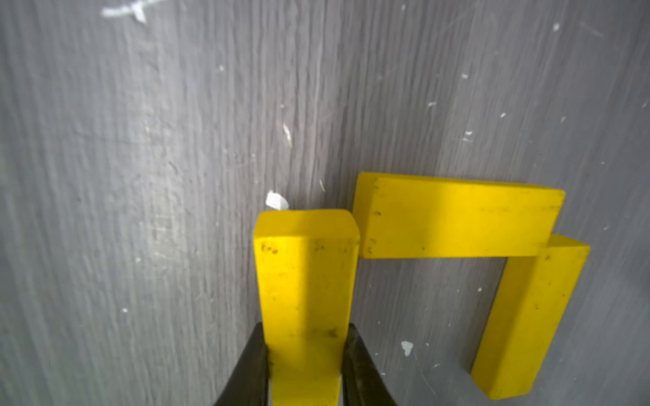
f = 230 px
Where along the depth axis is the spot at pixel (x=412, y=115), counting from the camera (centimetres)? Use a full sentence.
The z-distance from the camera to the spot at pixel (x=412, y=115) is 9 centimetres.
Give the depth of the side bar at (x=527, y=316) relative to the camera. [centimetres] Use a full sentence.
Relative to the camera, the side bar at (x=527, y=316) sits at a depth of 11 centimetres.
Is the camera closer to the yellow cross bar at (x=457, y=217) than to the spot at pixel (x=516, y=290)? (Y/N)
Y
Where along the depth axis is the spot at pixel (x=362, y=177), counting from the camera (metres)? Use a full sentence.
The range from the camera to the spot at pixel (x=362, y=177) is 0.08 metres.
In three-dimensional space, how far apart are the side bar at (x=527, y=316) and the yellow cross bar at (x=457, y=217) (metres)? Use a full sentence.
The distance of the side bar at (x=527, y=316) from the yellow cross bar at (x=457, y=217) is about 0.07 metres.
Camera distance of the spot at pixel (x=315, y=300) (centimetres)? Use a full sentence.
The spot at pixel (x=315, y=300) has a depth from the camera of 7 centimetres.
